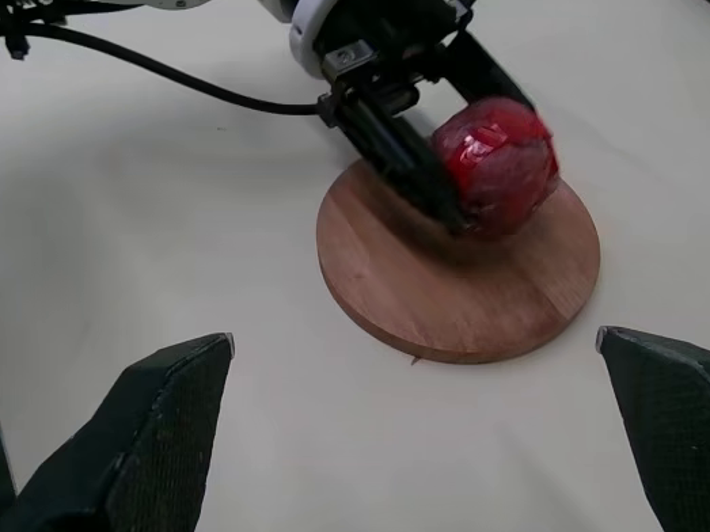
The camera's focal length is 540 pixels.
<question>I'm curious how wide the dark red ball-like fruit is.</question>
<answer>4.6 centimeters</answer>
